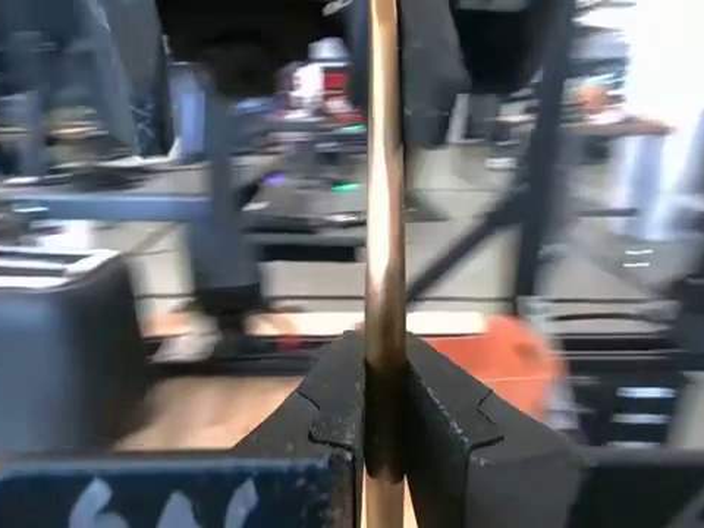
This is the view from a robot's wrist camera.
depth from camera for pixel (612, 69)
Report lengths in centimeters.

around 354.5 centimeters

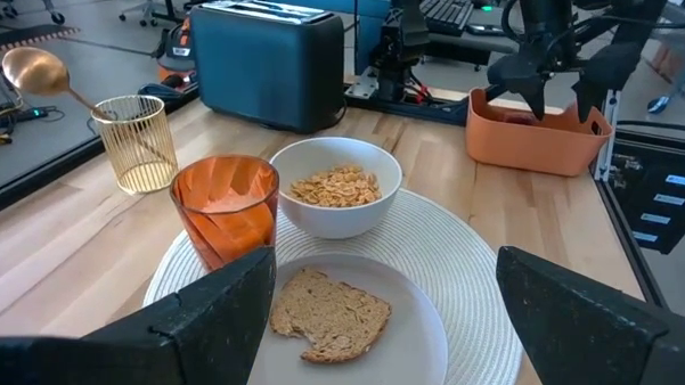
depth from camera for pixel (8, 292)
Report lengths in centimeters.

around 35.4 centimeters

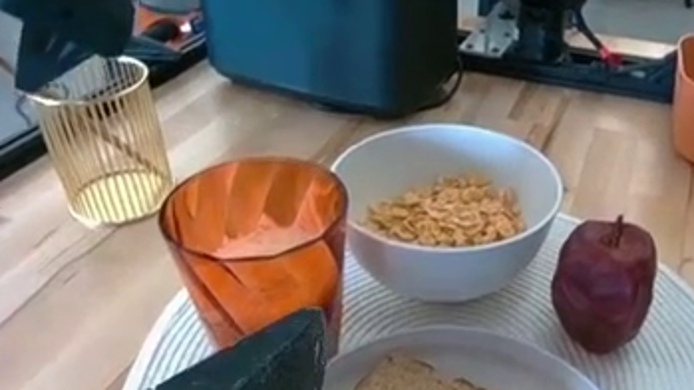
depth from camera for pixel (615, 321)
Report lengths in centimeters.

around 33.7 centimeters

